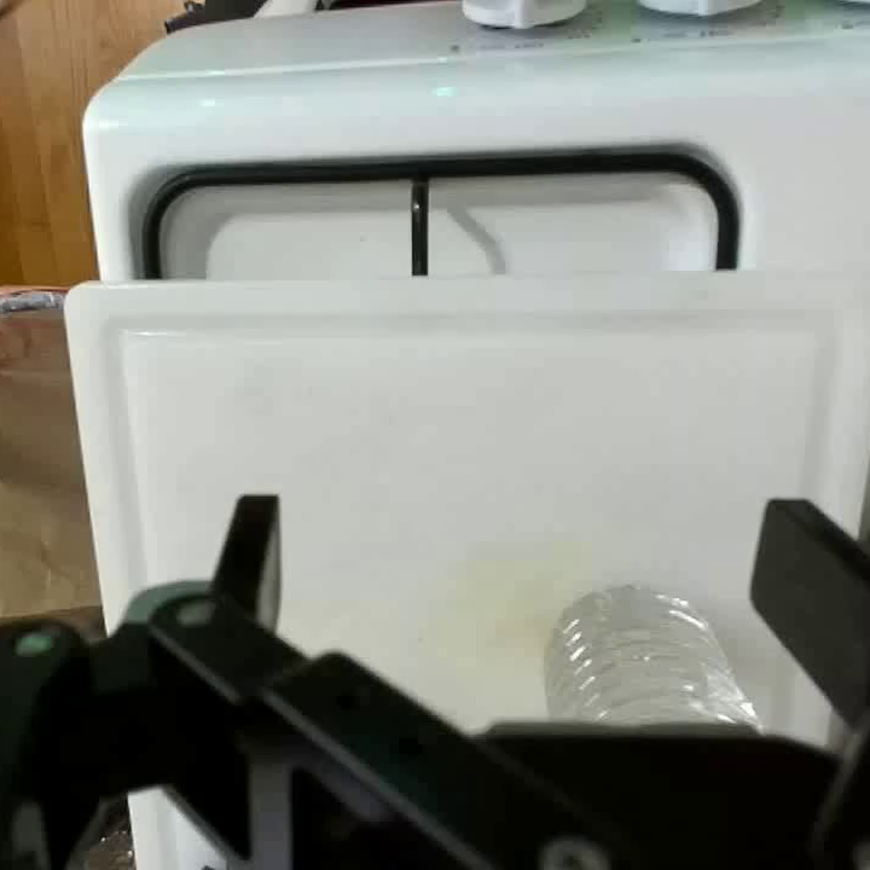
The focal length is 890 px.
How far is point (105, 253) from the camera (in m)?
0.344
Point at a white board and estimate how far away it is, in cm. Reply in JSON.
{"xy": [526, 439], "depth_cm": 32.0}
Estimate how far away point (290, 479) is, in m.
0.337
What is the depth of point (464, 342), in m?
0.313
